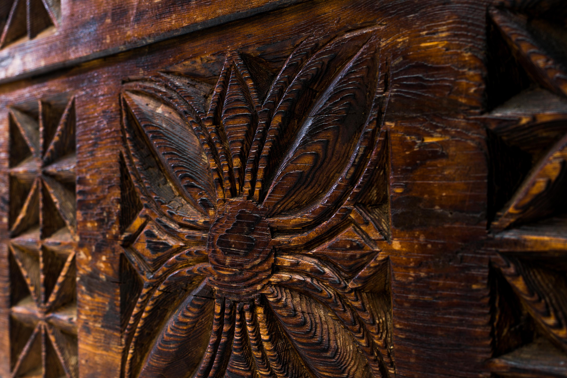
How far away does the flower petal carving at (x=331, y=359) sit from the point where this was shot in mm?

420

At what distance from the camera does the carved leaf shape at (x=325, y=137) appear in mm?

422

